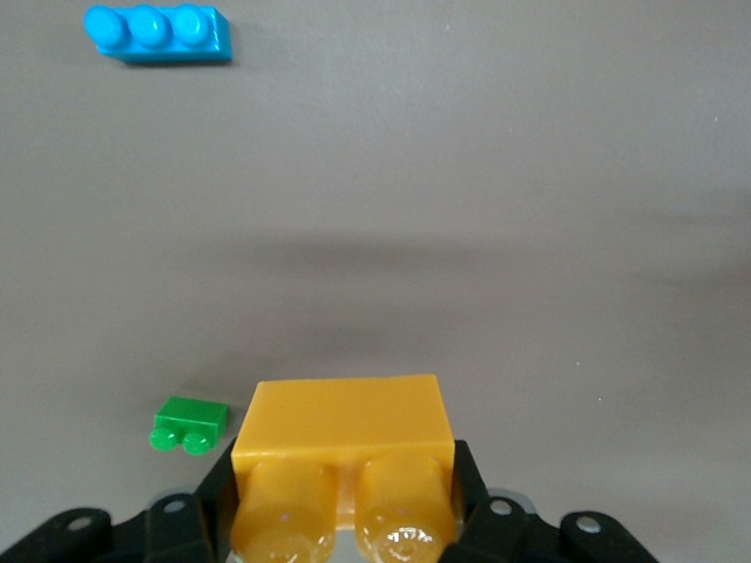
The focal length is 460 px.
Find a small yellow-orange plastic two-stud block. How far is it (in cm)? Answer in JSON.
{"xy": [335, 454], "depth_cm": 12.7}
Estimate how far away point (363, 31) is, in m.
0.391
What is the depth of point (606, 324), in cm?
48.5
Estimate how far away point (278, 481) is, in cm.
11.9
